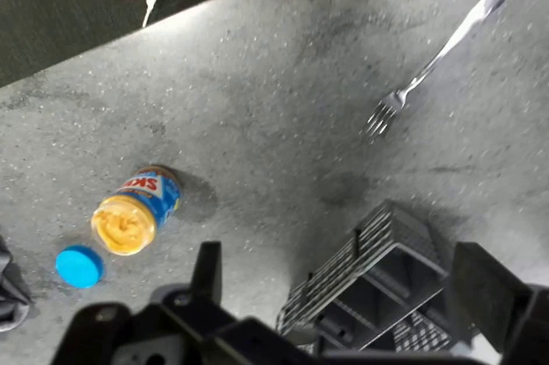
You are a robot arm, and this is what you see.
<question>is the lid thinner than 100 mm across</question>
<answer>yes</answer>
<question>Can you tell me whether the dark cutlery basket or the lid is closer to the camera?</question>
<answer>the dark cutlery basket</answer>
<question>Guess how far the jar is from the lens. Use millimetres.</question>
<answer>about 499 mm</answer>
